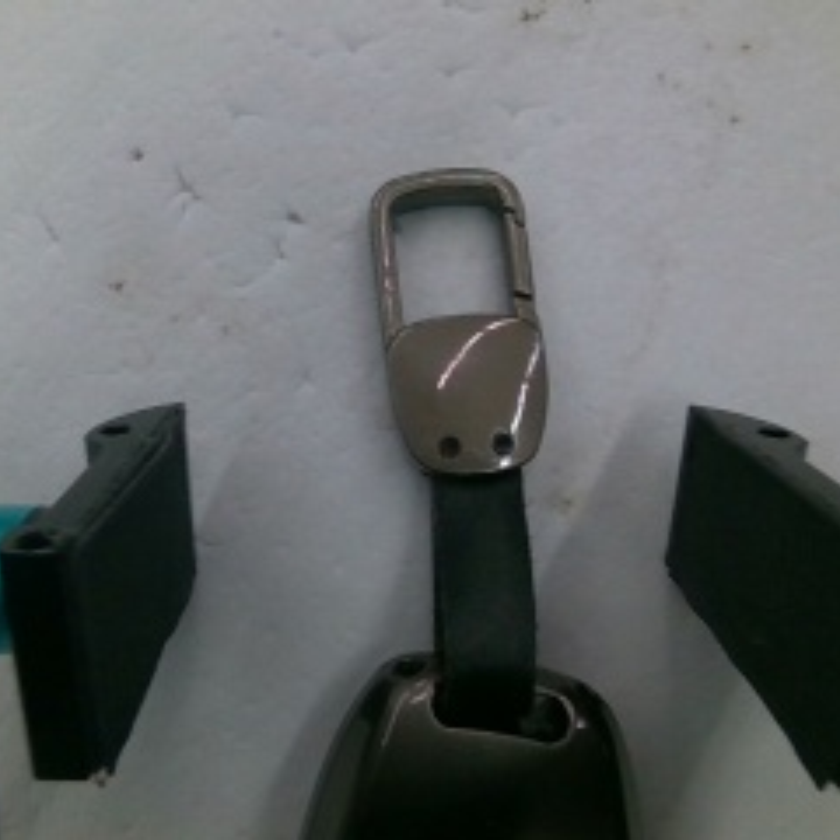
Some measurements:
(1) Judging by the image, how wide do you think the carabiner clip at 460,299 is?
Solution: Around 2 centimetres across.
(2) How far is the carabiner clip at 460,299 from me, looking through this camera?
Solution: Looks like 11 centimetres.
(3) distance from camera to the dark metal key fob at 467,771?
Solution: 9 centimetres from the camera.
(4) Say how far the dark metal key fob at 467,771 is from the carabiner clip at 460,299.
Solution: ~6 centimetres
